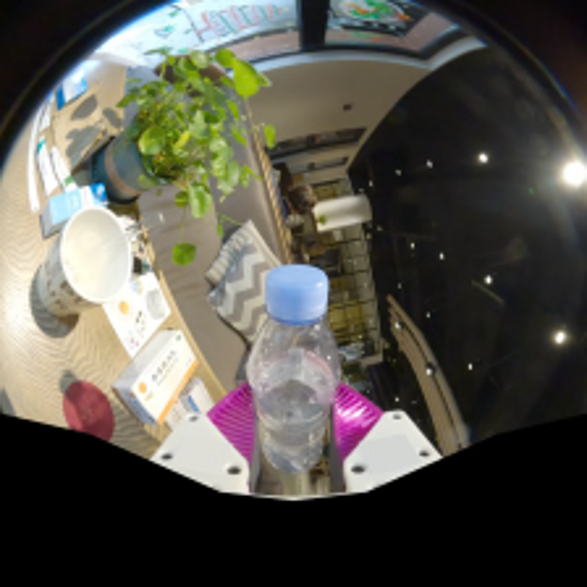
Please tell me the depth of the green leafy plant @ (189, 119) as seen from the camera. (in feet)
Roughly 0.7 feet.

What's the depth to the bench @ (203, 302) in feet?
3.1 feet or so.

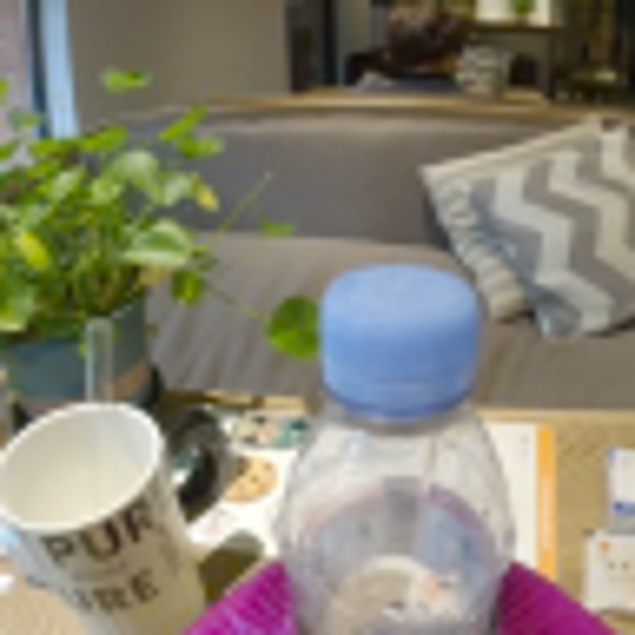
Please tell me the depth of the zigzag-patterned cushion @ (585, 228) as seen from the camera. (in feet)
Roughly 3.2 feet.

What's the depth to the surface at (135, 426) in feet?
0.9 feet or so.

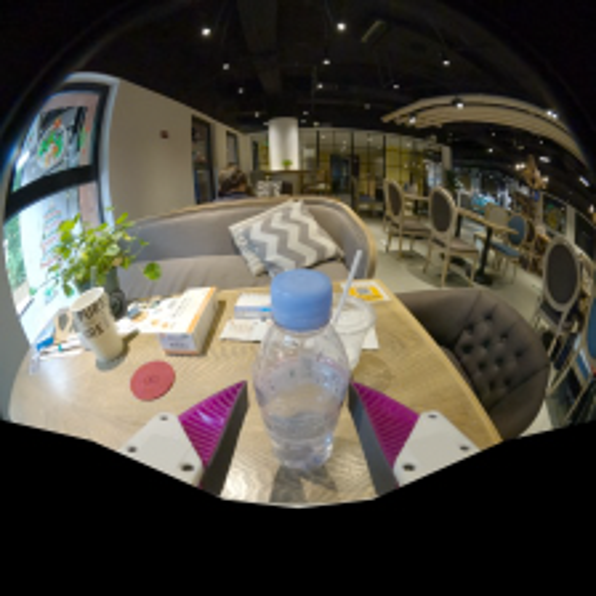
Please tell me the depth of the surface at (437, 166) as seen from the camera. (in feet)
Roughly 16.2 feet.

What's the depth to the red coaster @ (152, 381) in feet?
1.0 feet or so.

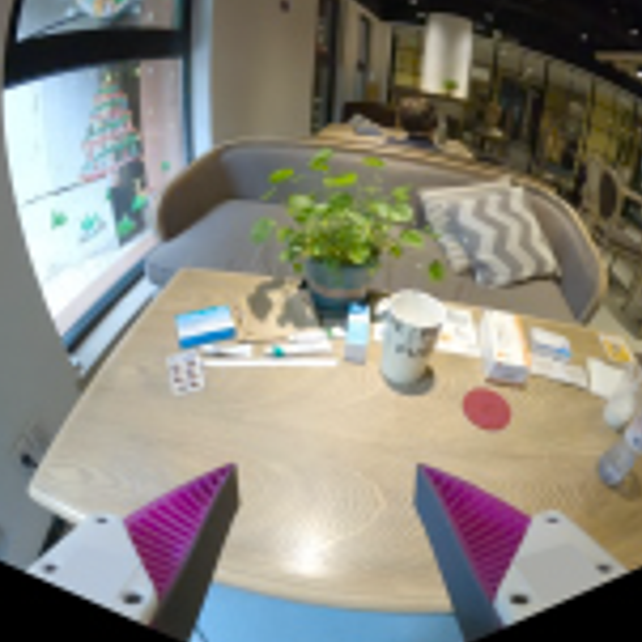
Please tell me the depth of the pale wooden table @ (278, 452) as seen from the camera. (in feet)
Roughly 1.6 feet.

What's the depth to the pale bottle-like vessel @ (631, 431) in feet?
1.3 feet or so.

